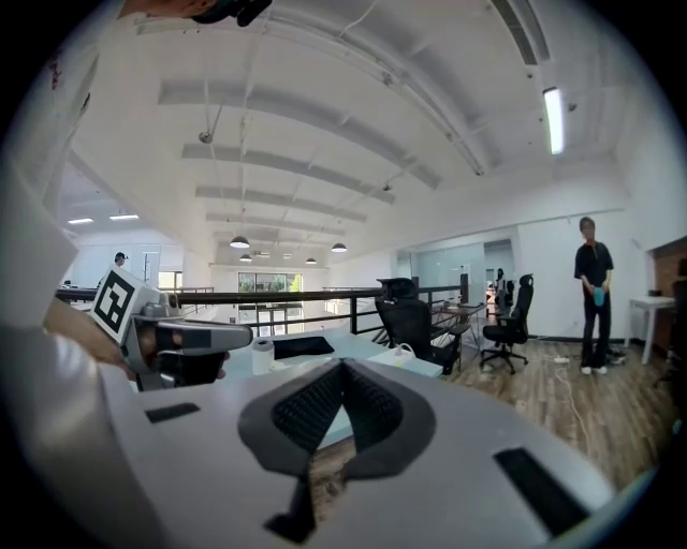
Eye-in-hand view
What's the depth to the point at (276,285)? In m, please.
about 6.147 meters
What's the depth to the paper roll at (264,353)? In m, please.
about 0.471 meters
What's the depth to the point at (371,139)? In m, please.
about 2.453 meters
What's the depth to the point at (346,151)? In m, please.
about 2.853 meters
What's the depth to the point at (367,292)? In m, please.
about 1.598 meters
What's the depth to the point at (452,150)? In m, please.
about 2.354 meters
